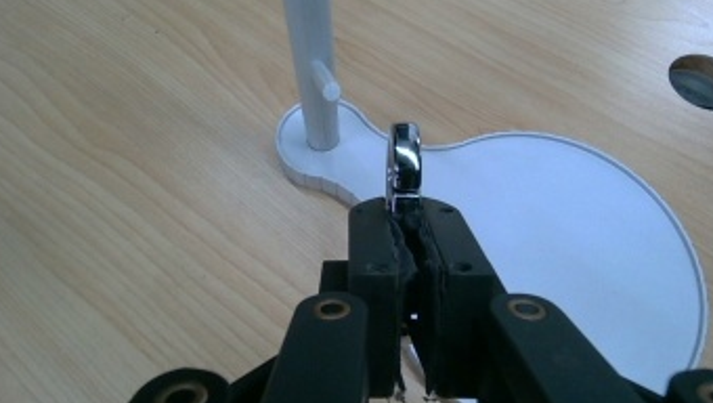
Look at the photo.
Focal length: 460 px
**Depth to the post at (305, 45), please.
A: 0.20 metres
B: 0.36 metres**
A

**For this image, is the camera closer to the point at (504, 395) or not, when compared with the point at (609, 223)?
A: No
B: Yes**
B

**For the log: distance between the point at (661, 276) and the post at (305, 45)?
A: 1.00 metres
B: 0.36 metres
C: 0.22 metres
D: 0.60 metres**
C

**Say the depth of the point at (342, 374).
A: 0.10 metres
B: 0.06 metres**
B

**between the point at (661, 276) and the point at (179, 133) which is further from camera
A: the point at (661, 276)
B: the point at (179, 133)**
B

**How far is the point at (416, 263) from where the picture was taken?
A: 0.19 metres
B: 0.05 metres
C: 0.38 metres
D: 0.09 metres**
D

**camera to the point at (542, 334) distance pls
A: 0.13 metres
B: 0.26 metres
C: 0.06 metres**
C

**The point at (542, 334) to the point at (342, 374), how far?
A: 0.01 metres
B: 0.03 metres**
B

